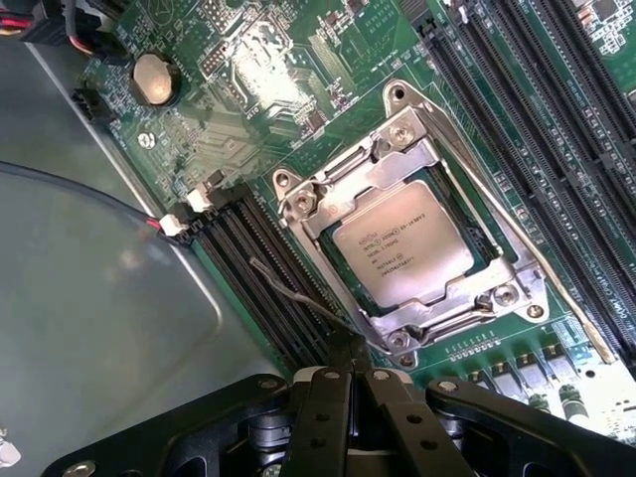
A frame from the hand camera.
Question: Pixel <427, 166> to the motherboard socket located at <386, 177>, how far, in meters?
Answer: 0.015 meters

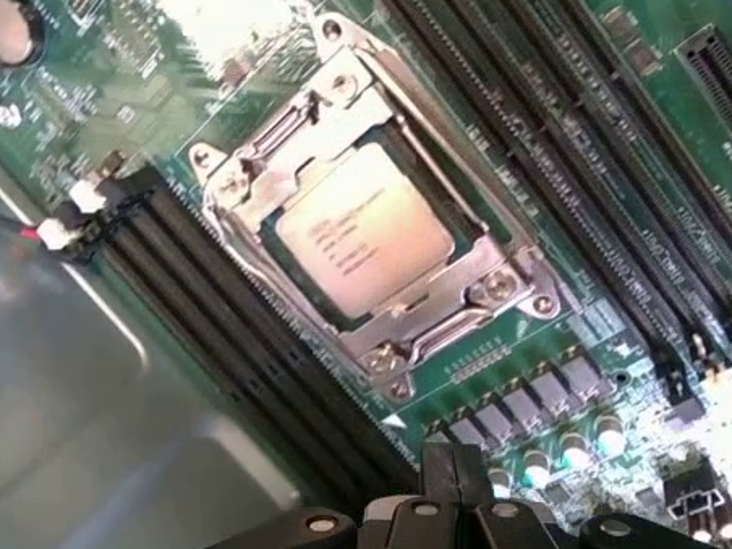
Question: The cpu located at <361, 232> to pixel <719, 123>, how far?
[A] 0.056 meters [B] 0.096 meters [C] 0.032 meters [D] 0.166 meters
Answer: B

